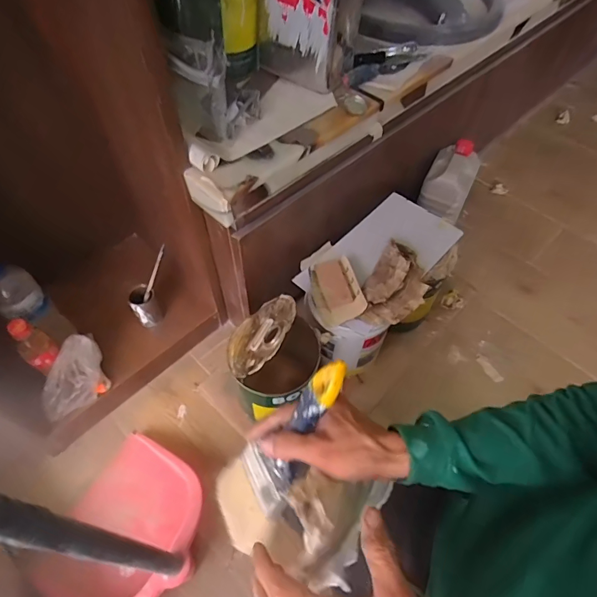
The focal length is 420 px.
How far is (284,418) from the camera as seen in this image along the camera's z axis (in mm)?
395

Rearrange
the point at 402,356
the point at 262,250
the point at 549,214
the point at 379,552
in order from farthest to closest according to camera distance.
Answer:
the point at 549,214
the point at 402,356
the point at 262,250
the point at 379,552

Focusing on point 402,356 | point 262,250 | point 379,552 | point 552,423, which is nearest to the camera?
point 379,552

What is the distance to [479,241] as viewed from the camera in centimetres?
117.4

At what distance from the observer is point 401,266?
76.9 cm

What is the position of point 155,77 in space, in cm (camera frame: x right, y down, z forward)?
(-17.2, -26.6, 50.3)

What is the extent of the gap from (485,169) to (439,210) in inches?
16.02

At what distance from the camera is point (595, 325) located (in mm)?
1039

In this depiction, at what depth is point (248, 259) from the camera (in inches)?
29.46

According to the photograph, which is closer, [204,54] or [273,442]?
[273,442]

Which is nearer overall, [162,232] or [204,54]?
[204,54]

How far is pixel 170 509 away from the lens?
76.5 cm

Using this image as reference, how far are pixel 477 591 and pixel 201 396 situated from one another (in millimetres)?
662

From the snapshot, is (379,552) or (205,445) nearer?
(379,552)

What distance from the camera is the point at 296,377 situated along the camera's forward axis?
2.900 ft

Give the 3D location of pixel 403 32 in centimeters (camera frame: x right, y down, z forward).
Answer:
(21.6, -55.0, 86.3)

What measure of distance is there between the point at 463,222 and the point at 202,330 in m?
0.81

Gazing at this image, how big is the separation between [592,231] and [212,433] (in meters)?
1.20

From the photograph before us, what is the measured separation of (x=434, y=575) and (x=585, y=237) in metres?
1.14

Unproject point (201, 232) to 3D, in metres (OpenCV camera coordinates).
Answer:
(-0.176, -0.119, 0.754)

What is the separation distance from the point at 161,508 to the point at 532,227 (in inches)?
47.34

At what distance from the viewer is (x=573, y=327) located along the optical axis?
103.0cm

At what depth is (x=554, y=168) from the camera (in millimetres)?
1347
